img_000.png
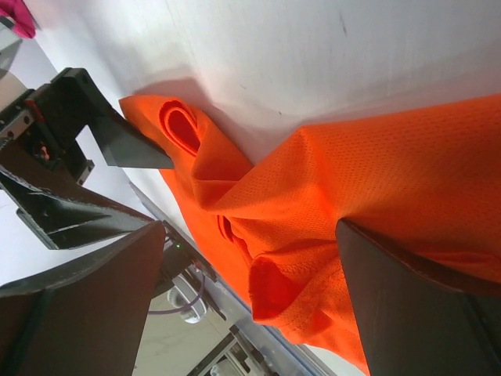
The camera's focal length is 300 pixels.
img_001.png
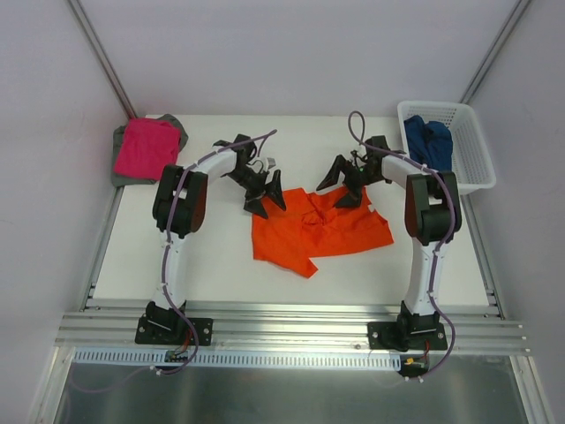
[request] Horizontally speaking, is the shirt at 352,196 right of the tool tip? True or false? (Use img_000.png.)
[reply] True
